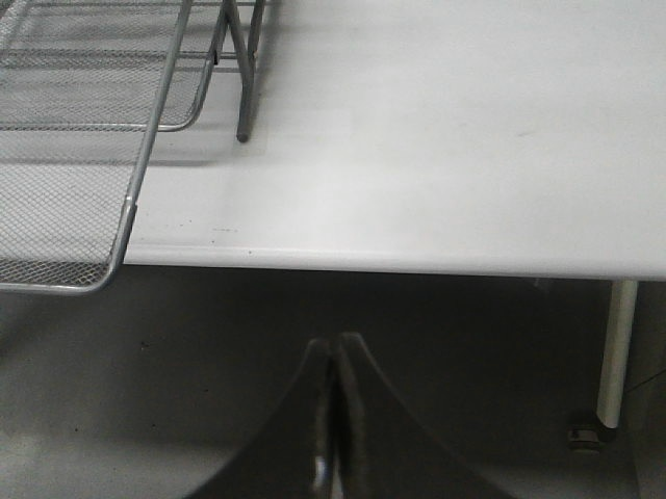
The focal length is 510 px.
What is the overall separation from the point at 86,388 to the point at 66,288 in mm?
853

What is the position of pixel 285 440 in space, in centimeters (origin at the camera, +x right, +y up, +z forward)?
(-0.6, -2.9, 7.3)

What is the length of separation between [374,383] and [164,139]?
1.374 feet

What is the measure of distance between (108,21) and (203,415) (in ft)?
2.345

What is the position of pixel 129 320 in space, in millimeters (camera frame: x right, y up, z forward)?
(-417, -174, 1075)

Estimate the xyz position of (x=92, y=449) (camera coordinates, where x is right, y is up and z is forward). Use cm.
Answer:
(-44.6, -39.9, 97.1)

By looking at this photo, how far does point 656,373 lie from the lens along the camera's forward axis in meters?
0.692

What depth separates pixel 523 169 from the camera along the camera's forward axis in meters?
0.422

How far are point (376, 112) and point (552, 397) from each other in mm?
684

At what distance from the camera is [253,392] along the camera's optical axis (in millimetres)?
986

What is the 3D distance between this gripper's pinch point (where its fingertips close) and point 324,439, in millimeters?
43

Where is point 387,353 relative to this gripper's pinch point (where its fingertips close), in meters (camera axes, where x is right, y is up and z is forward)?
(0.106, -0.187, 0.845)

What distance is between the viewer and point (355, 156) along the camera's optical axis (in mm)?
440

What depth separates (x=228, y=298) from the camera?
1.036 m

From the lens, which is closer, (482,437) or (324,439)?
(324,439)

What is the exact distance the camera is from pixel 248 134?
0.457 m

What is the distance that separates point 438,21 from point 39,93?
15.66 inches

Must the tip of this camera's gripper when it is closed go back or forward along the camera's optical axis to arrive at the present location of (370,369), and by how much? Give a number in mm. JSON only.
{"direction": "back", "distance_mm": 23}

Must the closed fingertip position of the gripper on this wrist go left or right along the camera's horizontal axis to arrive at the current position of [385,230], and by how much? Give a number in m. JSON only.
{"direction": "right", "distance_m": 0.041}

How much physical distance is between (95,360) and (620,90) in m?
1.013

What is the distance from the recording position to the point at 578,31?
497mm

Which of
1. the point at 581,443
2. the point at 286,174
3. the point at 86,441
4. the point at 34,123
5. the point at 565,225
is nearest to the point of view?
the point at 565,225

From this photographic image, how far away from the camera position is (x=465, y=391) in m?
0.927

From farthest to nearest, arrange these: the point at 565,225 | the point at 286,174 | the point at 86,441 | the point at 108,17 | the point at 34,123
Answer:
the point at 86,441 > the point at 108,17 > the point at 34,123 > the point at 286,174 > the point at 565,225

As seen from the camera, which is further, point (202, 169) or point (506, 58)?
point (506, 58)

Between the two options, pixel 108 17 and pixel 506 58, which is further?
pixel 108 17

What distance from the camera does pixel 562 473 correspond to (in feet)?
2.818
